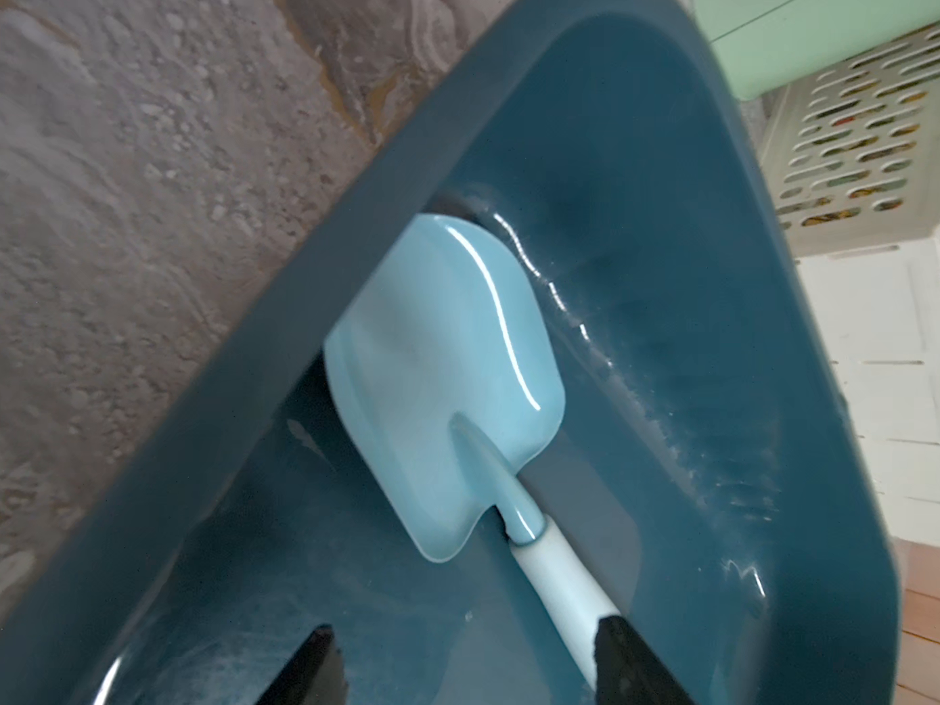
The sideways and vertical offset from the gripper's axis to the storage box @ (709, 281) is 7.5 centimetres to the right and 4.9 centimetres up.
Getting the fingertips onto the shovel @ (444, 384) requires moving 0.8 centimetres to the left, 2.3 centimetres up and 6.3 centimetres forward.
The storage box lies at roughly 14.3 centimetres from the camera.
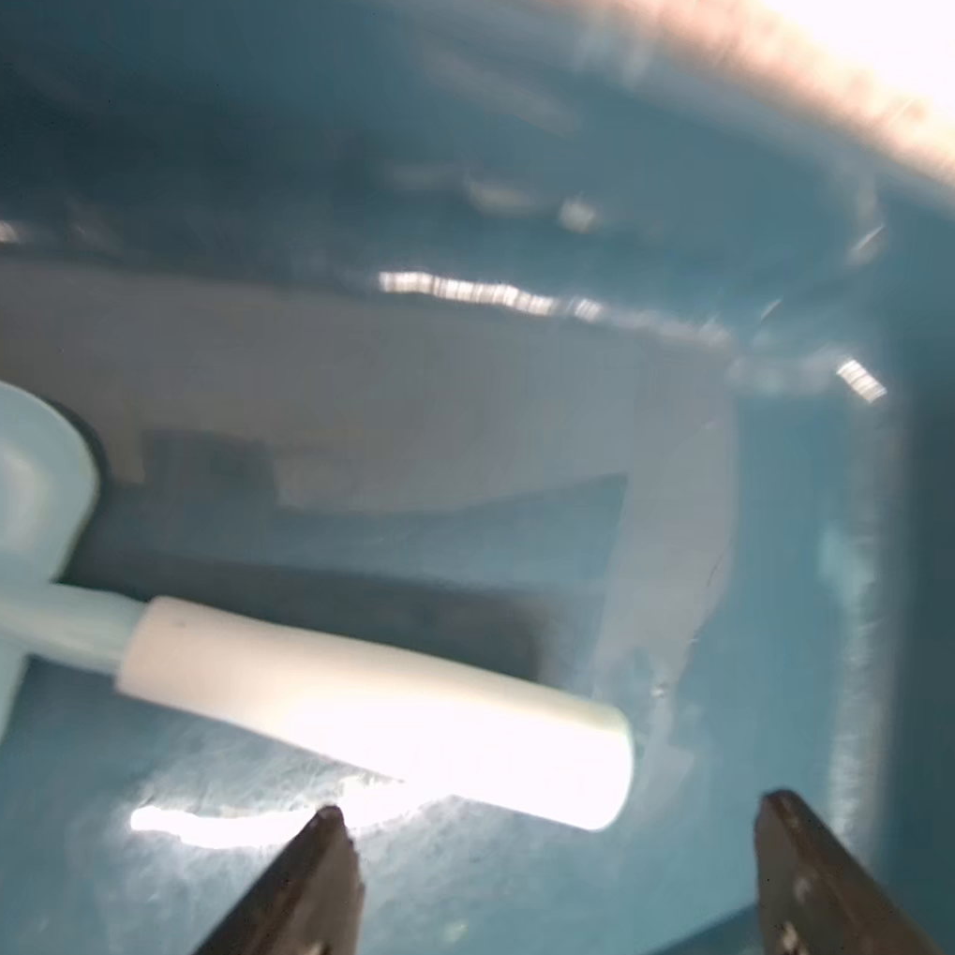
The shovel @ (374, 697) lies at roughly 12.8 centimetres from the camera.
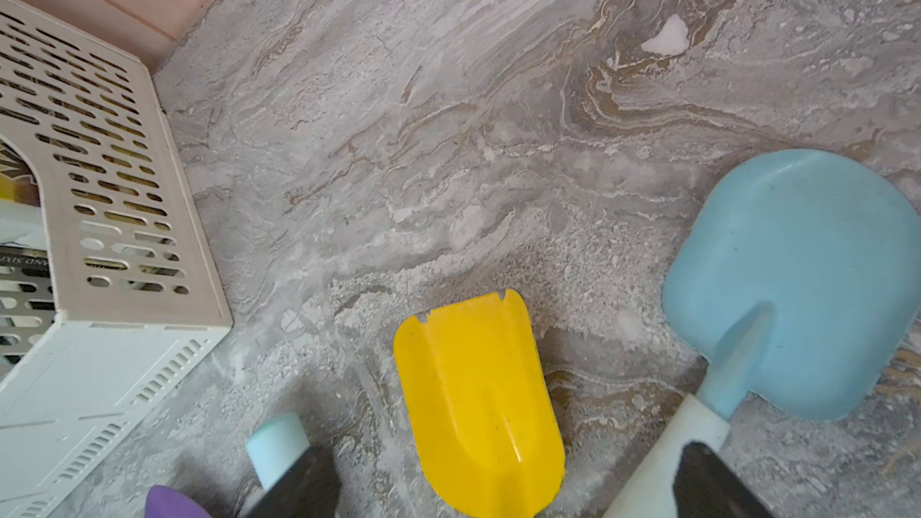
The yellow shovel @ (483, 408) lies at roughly 22.3 centimetres from the camera.
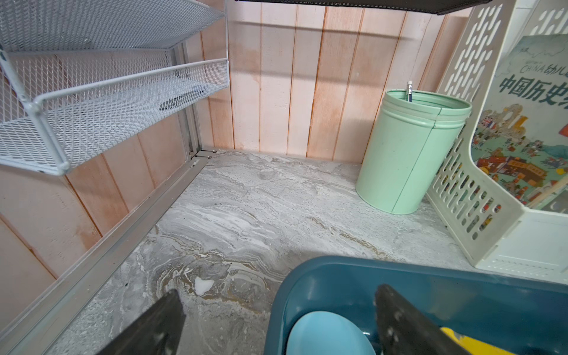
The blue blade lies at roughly 15.6 centimetres from the camera.
